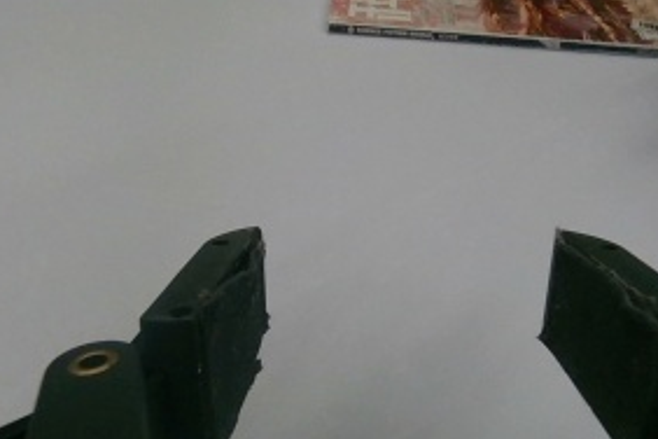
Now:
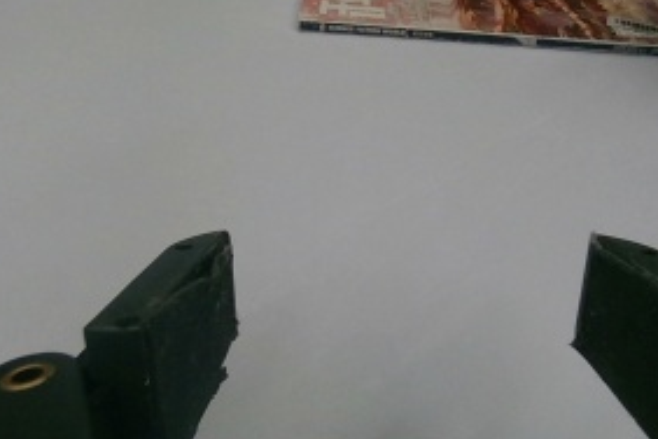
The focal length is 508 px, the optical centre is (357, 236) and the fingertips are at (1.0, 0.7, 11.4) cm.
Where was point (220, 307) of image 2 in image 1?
[255, 300]
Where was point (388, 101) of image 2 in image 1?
[414, 102]
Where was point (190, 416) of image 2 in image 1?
[232, 405]
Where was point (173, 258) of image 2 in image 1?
[213, 252]
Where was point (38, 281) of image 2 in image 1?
[83, 273]
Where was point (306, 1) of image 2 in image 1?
[335, 3]
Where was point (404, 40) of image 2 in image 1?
[430, 43]
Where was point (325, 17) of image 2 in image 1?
[353, 20]
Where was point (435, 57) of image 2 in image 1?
[459, 59]
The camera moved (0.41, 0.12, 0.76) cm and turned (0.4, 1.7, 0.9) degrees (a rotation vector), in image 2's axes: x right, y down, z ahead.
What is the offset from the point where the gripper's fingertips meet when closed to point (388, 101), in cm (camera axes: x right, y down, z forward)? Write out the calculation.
In image 1: (414, 102)
Lens distortion: small
Without the rotation = (414, 102) rotated by (-0.4, -1.7, -0.9) degrees = (397, 105)
Shift in x = 397 − 388 = 9 px, too small to triangulate
Depth ≈ 25.9 cm
Right of the camera = (x − centre x) × depth ÷ focal length = (388 − 357) × 25.9 ÷ 508 = 1.6 cm
Down from the camera = (y − centre y) × depth ÷ focal length = (101 − 236) × 25.9 ÷ 508 = -6.9 cm
From the fingertips = (right, down, depth) − fingertips = (1.6, -6.9, 25.9) − (1.0, 0.7, 11.4) = (0.6, -7.6, 14.5) cm
Would the fingertips close on that exact spot? no
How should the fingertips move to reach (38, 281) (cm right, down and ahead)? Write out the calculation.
In image 1: (83, 273)
Lens distortion: small
Without the rotation = (83, 273) rotated by (-0.4, -1.7, -0.9) degrees = (64, 282)
Shift in x = 64 − 38 = 26 px
Pixels from centre = 64 − 357 = -293 px
Depth = (focal length × move right − pixels from centre × move ahead) ÷ shift = (508 × 0.41 − (-293) × 0.76) ÷ 26 = (208.28 − (-222.68)) ÷ 26 = 430.96 ÷ 26 = 16.6 cm
Right of the camera = (x − centre x) × depth ÷ focal length = (38 − 357) × 16.6 ÷ 508 = -10.4 cm
Down from the camera = (y − centre y) × depth ÷ focal length = (281 − 236) × 16.6 ÷ 508 = 1.5 cm
From the fingertips = (right, down, depth) − fingertips = (-10.4, 1.5, 16.6) − (1.0, 0.7, 11.4) = (-11.4, 0.8, 5.2) cm
Would the fingertips close on that exact spot? no
